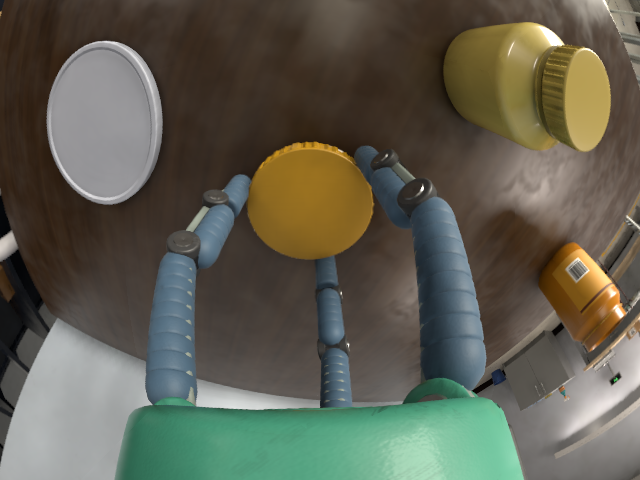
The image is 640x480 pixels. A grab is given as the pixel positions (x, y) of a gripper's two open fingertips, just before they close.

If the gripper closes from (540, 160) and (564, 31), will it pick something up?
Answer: Yes

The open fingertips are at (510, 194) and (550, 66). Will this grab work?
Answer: No

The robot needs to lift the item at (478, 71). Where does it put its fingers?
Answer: [[536, 161], [538, 14]]

